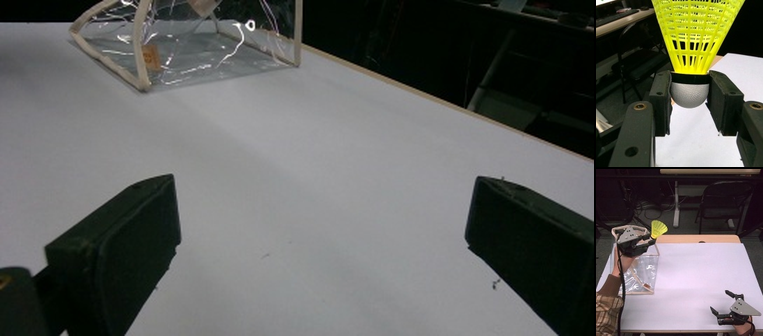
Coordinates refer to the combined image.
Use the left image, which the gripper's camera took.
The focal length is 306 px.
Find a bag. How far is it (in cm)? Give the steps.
Position in the image: (189, 42)
Endpoints: (79, 45), (299, 45)
Size in pixels = 299 - 79 = 220 px
Actual size: about 29.7 cm
Depth = focal length * actual size / size in pixels = 306 * 29.7 / 220 = 41.3 cm
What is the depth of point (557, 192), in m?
0.293
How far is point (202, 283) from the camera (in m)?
0.160
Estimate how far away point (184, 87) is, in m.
0.355
